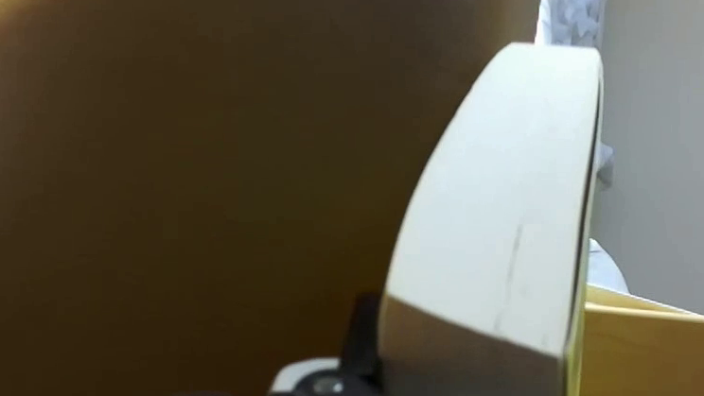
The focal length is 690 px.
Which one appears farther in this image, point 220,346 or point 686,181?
point 686,181

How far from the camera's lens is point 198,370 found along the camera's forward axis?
0.21 metres

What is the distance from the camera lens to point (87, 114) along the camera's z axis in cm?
20.5

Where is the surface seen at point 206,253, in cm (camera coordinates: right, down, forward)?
(-4.1, 1.6, 20.7)

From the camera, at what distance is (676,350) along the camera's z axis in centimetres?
41.6

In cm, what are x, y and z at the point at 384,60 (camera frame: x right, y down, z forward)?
(1.1, -4.3, 22.2)

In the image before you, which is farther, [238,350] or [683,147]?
[683,147]

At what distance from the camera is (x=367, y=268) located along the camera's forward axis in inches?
8.63

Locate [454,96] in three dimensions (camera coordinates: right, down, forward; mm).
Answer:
(35, -34, 233)

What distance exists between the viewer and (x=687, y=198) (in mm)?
1719

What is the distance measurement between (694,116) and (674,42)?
0.20m

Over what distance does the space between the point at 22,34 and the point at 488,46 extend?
0.14 meters

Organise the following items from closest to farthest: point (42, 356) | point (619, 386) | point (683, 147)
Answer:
point (42, 356) < point (619, 386) < point (683, 147)

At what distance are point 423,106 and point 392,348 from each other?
4.37 inches

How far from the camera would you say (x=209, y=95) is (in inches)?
8.29

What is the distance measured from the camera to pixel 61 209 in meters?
0.20

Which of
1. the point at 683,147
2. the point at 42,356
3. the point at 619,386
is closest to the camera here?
the point at 42,356

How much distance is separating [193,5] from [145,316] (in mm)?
90

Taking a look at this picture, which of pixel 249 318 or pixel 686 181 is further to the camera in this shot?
pixel 686 181

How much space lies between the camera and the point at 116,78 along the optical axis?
20.7 cm

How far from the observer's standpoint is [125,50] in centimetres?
20.8

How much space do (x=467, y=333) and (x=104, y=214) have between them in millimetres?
120

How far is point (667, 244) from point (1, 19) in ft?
5.96
